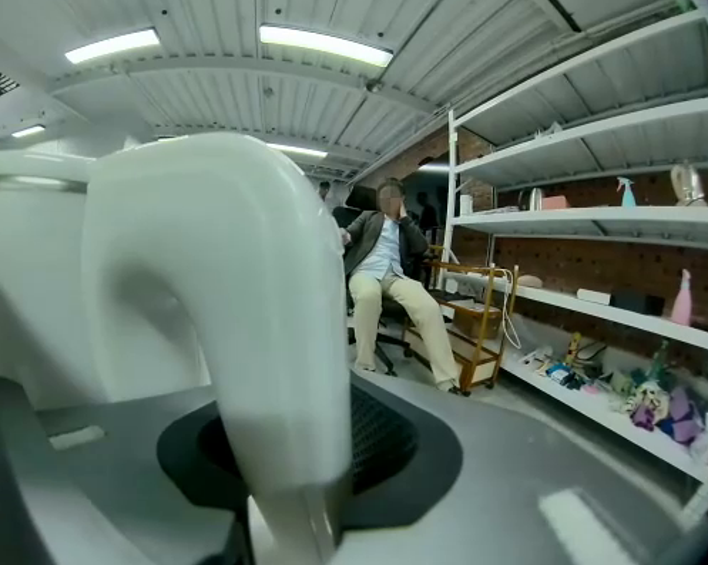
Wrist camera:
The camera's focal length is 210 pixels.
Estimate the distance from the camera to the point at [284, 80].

2.04 meters

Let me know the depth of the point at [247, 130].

3.28 meters

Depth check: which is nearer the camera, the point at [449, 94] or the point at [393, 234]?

the point at [393, 234]

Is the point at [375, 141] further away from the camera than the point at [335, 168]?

no

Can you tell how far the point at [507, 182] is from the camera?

1.57 meters

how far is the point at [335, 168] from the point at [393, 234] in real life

4.12 meters

